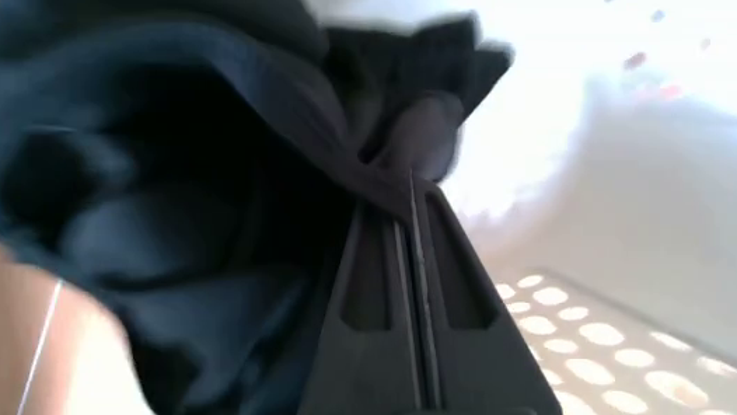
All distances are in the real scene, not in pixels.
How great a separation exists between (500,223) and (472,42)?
185 millimetres

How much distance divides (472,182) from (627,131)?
0.495 feet

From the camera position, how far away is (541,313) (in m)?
0.36

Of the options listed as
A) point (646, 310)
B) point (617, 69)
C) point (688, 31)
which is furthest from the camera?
point (617, 69)

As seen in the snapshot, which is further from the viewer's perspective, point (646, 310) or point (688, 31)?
point (688, 31)

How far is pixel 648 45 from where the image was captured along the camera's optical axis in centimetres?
42.2

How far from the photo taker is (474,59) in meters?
0.45

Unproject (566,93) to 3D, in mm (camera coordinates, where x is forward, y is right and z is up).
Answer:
(472, 204, 117)

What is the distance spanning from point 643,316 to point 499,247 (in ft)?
0.55

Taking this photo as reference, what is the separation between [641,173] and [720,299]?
0.14 metres

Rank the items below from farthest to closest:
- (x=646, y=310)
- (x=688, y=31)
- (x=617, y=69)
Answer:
1. (x=617, y=69)
2. (x=688, y=31)
3. (x=646, y=310)

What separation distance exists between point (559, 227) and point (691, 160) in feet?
0.40

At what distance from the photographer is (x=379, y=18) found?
1.481 ft

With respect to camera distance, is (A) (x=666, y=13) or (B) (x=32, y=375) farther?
(B) (x=32, y=375)

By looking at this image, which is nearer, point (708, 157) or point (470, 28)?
point (708, 157)

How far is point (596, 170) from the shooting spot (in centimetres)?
44.7

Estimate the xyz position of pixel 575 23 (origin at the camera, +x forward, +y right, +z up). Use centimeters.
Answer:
(45.9, 20.8, 18.5)

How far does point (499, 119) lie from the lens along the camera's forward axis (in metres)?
0.47

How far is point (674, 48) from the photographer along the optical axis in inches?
15.64

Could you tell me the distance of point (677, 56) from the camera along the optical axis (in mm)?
397

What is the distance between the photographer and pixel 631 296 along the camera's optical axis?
0.34 meters

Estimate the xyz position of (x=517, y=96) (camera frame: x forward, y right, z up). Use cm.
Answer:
(47.0, 15.3, 11.4)

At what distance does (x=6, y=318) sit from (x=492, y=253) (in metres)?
0.51
